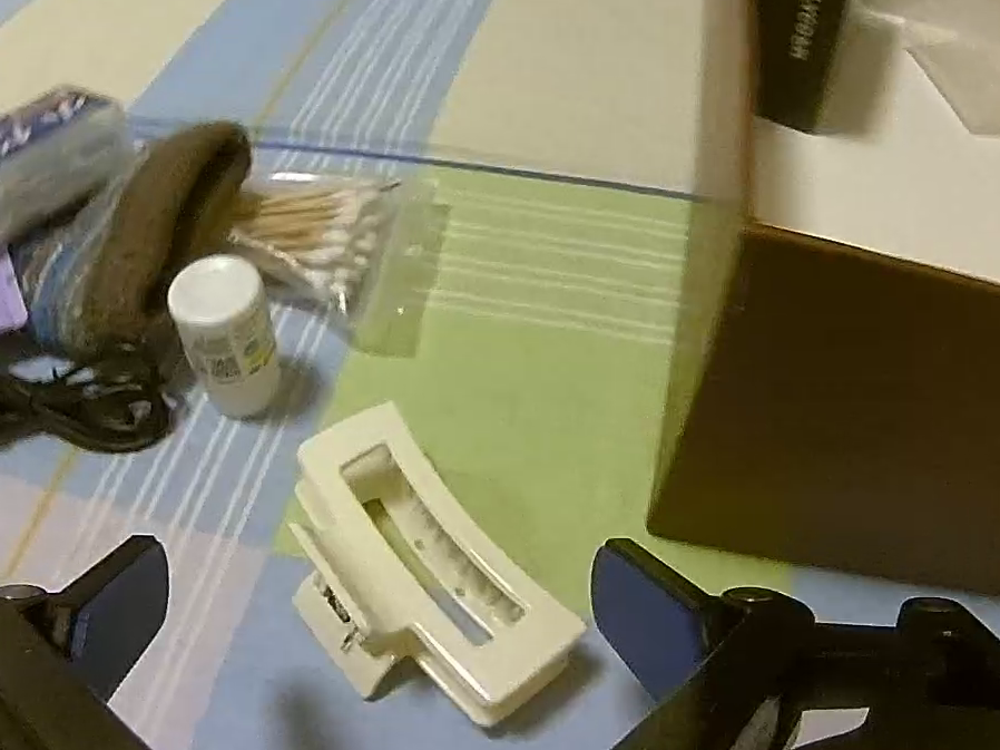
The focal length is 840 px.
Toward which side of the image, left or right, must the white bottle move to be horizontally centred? right
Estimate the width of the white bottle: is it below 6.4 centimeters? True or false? true
